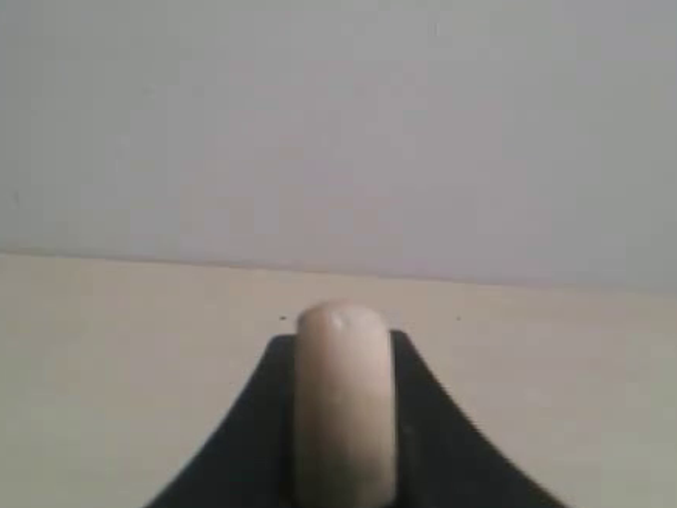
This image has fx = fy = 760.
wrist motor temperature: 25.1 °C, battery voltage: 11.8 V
<question>Which is farther out, point (296, 446) or point (589, 260)?</question>
<answer>point (589, 260)</answer>
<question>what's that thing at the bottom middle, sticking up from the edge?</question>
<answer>a pale rod with a rounded end</answer>
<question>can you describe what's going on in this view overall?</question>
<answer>it's a blurry, mostly empty view with two plain areas meeting along a slightly tilted line. near the bottom edge there's a rounded object in front of dark shapes that look like gripper fingers. a couple of tiny dark specks show up just above them.</answer>
<question>distance from camera to point (56, 418)?</question>
<answer>about 39.3 centimeters</answer>
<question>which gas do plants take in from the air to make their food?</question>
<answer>carbon dioxide</answer>
<question>For my depth test, please say which of point (199, 239) and the pale wooden handle at (346, 432) is the farther object.</question>
<answer>point (199, 239)</answer>
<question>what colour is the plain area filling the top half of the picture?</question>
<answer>it's a light grey, with a slight purplish tint.</answer>
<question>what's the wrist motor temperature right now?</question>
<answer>25.1 °C</answer>
